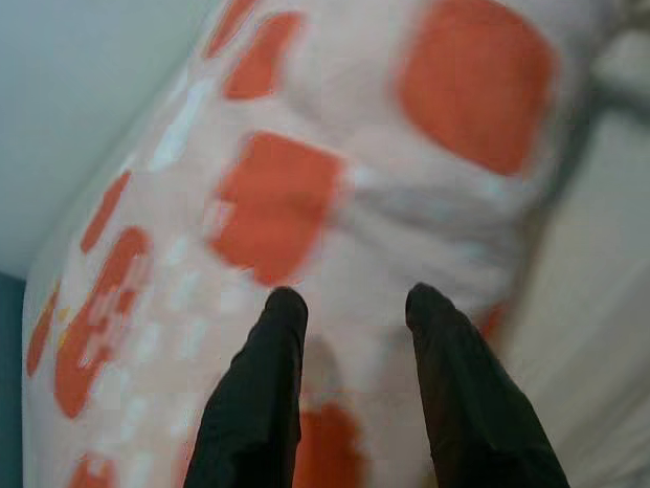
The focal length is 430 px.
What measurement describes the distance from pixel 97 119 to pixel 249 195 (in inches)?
32.28

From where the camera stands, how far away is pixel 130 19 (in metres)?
0.802

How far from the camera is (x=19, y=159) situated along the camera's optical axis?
0.818 m

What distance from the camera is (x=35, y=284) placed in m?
0.826

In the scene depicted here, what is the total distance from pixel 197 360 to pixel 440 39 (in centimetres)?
15.1

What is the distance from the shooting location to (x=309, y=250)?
154 mm

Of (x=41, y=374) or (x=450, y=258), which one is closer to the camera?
(x=450, y=258)

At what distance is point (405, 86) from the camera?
15.8cm

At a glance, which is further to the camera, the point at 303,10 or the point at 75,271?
the point at 75,271

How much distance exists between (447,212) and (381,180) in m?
0.026

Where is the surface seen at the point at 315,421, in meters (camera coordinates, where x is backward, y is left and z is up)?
(-0.141, 0.003, -0.058)

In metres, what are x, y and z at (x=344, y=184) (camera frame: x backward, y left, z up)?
(-0.154, -0.007, 0.021)

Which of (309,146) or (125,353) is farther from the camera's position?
(125,353)

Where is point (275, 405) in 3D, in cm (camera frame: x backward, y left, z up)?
(-6.9, 0.8, -2.6)

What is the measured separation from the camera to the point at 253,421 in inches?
2.59

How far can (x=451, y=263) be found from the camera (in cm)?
15.2

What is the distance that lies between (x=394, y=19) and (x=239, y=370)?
14.6 centimetres

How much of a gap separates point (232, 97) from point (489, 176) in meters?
0.130

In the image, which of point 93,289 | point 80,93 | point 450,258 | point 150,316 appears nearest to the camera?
point 450,258

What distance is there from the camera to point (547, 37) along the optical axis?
0.164 metres

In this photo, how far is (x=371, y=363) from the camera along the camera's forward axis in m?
0.140

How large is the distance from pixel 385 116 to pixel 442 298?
8.6cm

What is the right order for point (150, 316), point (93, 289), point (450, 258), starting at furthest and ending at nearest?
1. point (93, 289)
2. point (150, 316)
3. point (450, 258)
